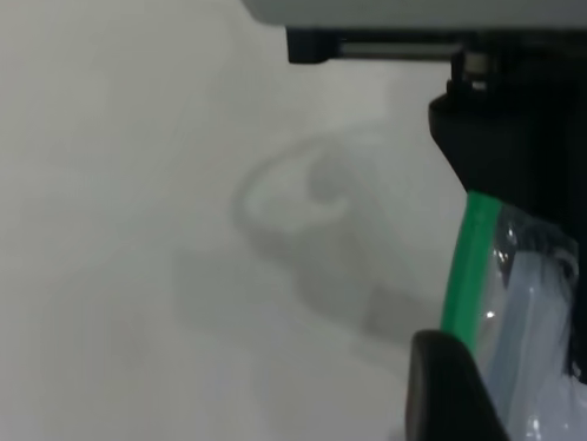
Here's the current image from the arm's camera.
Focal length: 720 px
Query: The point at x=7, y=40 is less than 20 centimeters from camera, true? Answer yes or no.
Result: No
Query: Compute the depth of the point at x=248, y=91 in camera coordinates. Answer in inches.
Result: I'd estimate 12.7 inches.
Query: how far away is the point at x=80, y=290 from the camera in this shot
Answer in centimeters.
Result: Roughly 29.3 centimeters.
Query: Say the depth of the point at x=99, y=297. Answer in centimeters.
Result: The depth is 29.0 centimeters.
